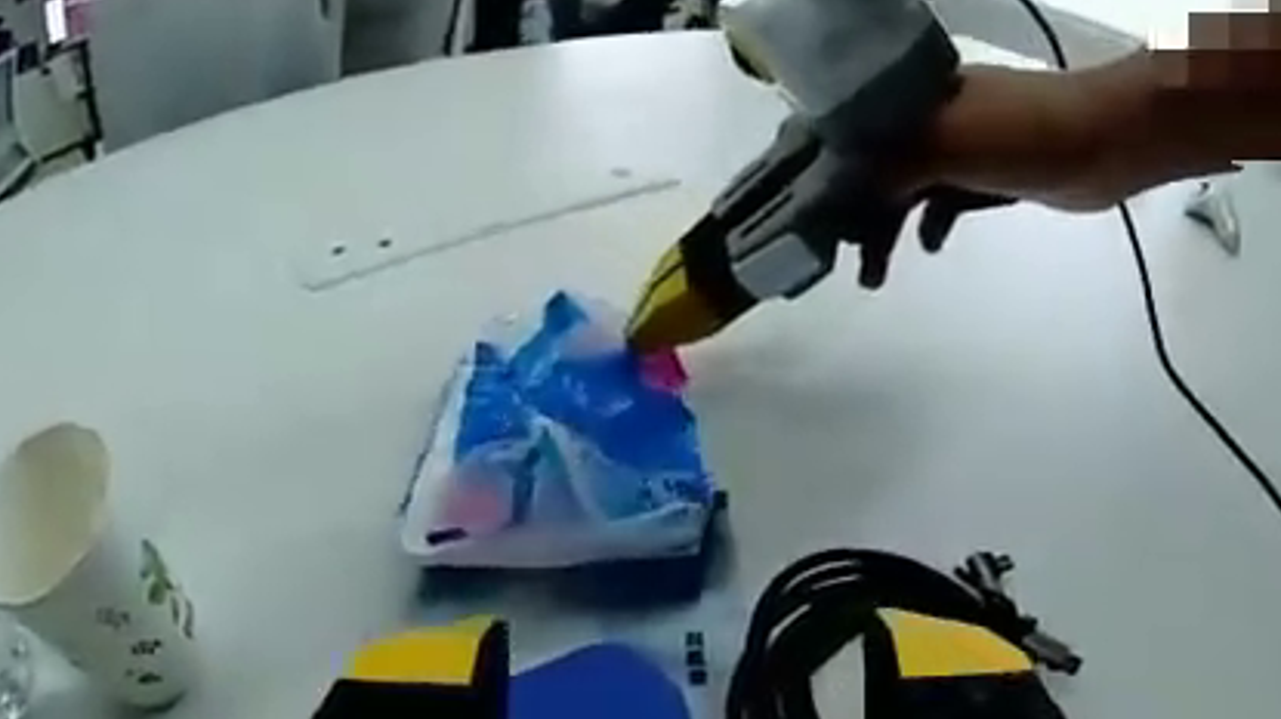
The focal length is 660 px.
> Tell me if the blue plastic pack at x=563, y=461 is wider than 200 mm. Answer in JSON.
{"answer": false}
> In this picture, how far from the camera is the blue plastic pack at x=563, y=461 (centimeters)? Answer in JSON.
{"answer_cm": 21.2}
